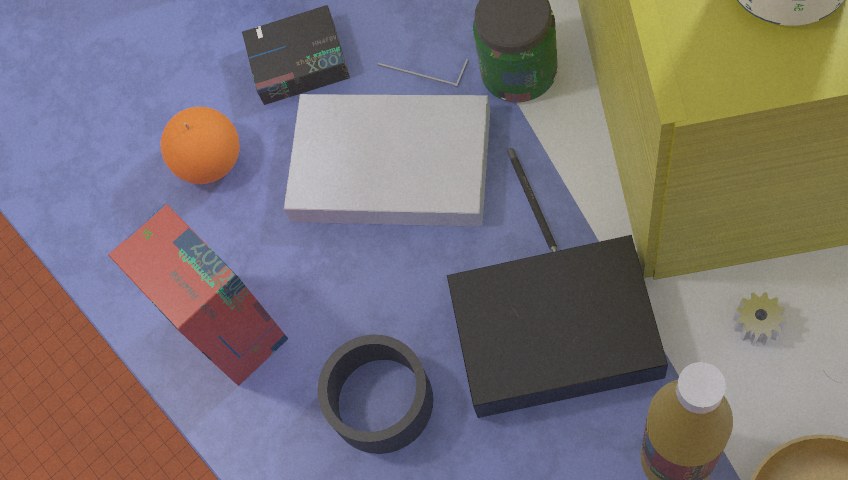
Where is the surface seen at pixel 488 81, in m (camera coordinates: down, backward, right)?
(-0.150, -1.073, 0.061)

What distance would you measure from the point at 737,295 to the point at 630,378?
0.418 feet

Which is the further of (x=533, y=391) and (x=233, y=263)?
(x=233, y=263)

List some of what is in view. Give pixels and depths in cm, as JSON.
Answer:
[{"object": "bottle", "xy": [687, 426], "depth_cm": 77.6}]

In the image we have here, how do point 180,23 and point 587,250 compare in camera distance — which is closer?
point 587,250

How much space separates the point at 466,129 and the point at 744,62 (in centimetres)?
34.6

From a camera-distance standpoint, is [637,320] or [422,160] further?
[422,160]

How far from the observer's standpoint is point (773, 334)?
95.8cm

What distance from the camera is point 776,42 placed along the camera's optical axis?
75.5 centimetres

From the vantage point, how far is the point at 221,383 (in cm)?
102.3

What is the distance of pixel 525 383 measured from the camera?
0.94m

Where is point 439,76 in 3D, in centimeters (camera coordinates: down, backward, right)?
(-16.0, -111.4, 1.5)

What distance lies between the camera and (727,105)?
74.3cm

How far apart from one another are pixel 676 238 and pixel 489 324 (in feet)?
0.56

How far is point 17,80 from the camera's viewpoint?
3.875ft

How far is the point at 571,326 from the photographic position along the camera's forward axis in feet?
3.13

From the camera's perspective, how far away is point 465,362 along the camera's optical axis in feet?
3.13

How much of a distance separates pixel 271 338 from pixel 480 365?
0.622 feet
